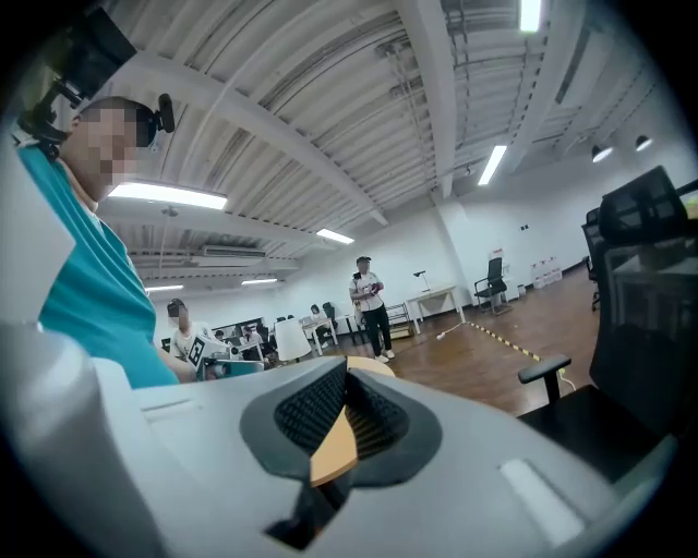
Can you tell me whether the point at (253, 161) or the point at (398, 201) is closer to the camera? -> Looks like the point at (253, 161).
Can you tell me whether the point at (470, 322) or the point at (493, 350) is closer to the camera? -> Looks like the point at (493, 350).
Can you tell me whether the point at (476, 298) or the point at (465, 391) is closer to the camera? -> Looks like the point at (465, 391).
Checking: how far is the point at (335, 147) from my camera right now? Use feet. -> About 5.6 feet.
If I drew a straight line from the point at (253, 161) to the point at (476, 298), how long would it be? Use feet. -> They're about 14.0 feet apart.
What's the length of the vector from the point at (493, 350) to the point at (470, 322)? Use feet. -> Just about 3.5 feet.
